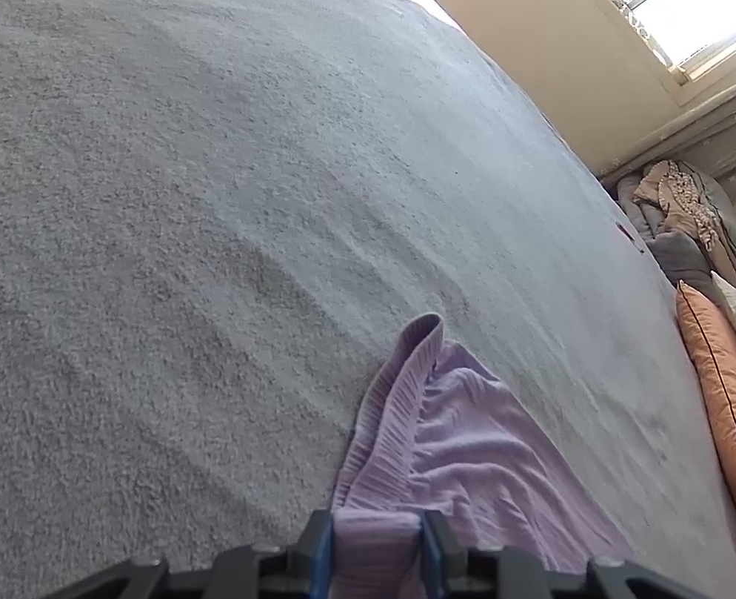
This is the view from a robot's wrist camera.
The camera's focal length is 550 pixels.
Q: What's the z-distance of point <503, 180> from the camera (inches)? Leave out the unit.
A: 27.2
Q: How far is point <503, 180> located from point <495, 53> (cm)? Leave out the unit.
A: 183.6
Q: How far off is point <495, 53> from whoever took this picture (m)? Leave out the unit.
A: 2.225
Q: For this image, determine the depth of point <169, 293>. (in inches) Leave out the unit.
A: 8.9
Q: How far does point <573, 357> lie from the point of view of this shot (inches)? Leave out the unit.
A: 20.5
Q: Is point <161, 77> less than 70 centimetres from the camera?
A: Yes.
